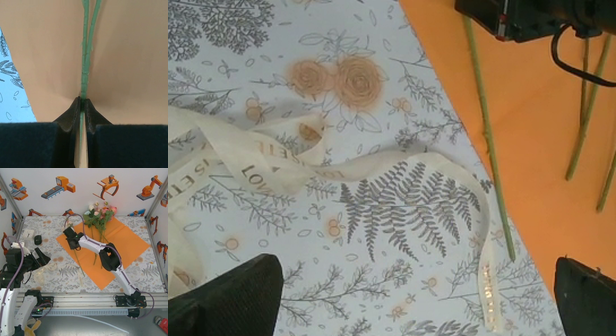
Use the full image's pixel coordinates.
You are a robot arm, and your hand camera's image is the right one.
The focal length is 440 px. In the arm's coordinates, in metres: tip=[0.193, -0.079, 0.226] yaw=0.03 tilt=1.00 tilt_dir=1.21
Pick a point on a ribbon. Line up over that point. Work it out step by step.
Ribbon: pixel (249, 163)
Going straight down, the gripper lands at: (275, 239)
Error right in the image ~ -0.025 m
Error up in the image ~ 0.054 m
Image right, in the arm's axes = (cos(yaw), sin(yaw)) = (cos(0.03), sin(0.03)) = (1.000, 0.030)
Image up, in the arm's axes = (-sin(yaw), cos(yaw)) = (-0.030, 1.000)
Move = error right * image right + error up * image up = -0.025 * (1.000, 0.030) + 0.054 * (-0.030, 1.000) = (-0.027, 0.053) m
New position = tip + move = (0.193, -0.079) + (-0.027, 0.053) = (0.166, -0.026) m
Distance to move = sqrt((-0.027)**2 + 0.053**2) = 0.059 m
Lined up before the move (within 0.02 m)? 0.059 >= 0.02, so no
